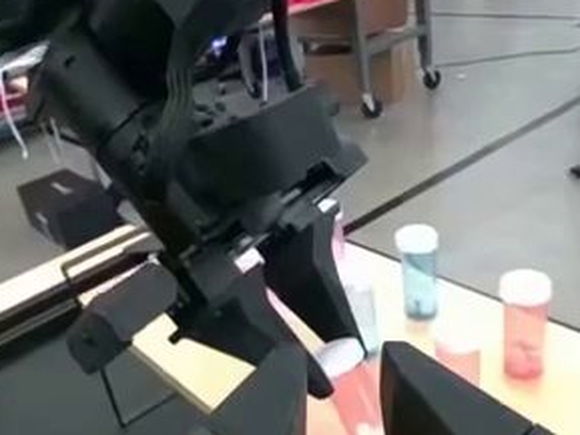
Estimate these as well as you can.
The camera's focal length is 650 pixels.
Input: farther from camera: the point at (43, 159) than the point at (29, 343)?
Output: Yes
Input: What's the 3D distance the point at (43, 159) to the point at (29, 343)? Tell me briefly.
Output: About 350.1 centimetres.
Input: Which is closer: the point at (149, 277), the point at (7, 237)? Answer in a sentence.
Output: That would be the point at (149, 277).
Input: When you look at this picture and think about how far things are from the camera, which would you say is nearer, the point at (21, 21) or the point at (21, 179)? Tell me briefly.
Output: Closer: the point at (21, 21)
